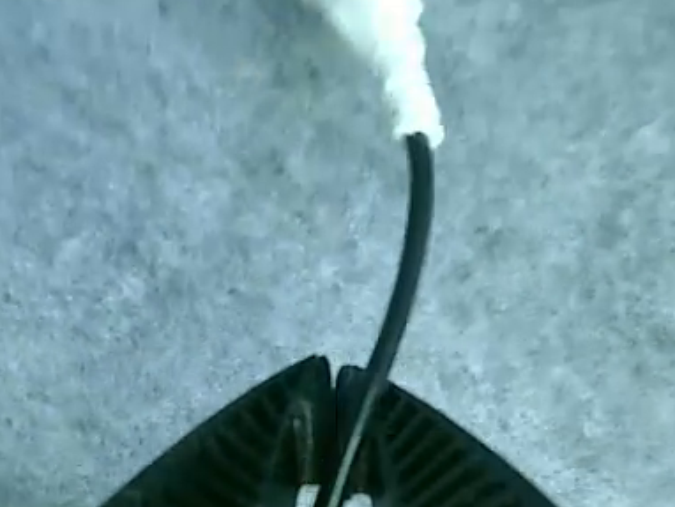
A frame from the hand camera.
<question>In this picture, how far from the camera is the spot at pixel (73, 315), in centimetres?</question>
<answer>The depth is 19.2 centimetres.</answer>
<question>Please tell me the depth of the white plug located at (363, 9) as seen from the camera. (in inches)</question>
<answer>Roughly 6.0 inches from the viewpoint.</answer>
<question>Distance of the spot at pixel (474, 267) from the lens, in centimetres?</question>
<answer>Its depth is about 17.8 centimetres.</answer>
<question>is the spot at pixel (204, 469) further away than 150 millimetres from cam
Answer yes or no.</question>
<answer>No.</answer>
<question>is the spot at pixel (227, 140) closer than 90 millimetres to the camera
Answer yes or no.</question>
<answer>No.</answer>
